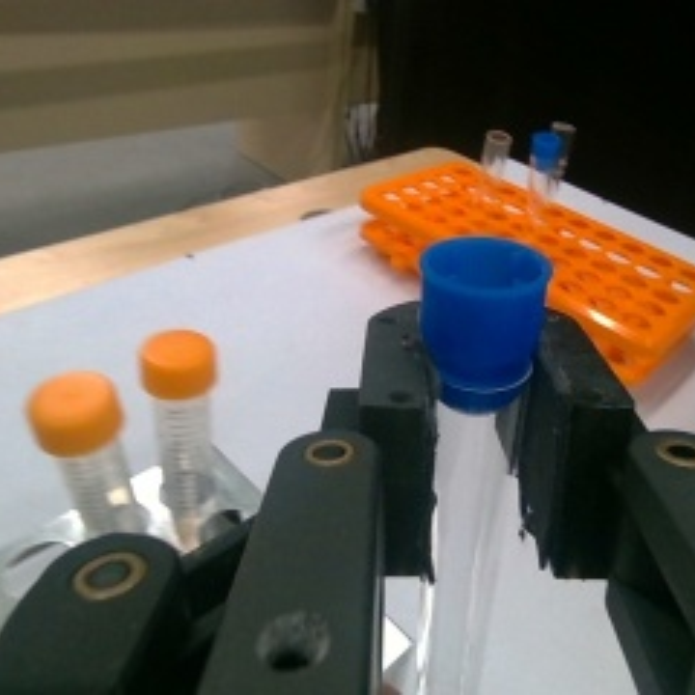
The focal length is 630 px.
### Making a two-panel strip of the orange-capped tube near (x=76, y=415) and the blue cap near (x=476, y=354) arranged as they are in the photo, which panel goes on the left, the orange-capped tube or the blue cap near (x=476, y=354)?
the orange-capped tube

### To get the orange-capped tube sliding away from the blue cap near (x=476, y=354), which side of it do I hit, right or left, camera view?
right

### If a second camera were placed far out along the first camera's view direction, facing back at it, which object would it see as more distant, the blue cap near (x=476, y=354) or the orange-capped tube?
the blue cap

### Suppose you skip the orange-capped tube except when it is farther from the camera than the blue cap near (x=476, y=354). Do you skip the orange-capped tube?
no

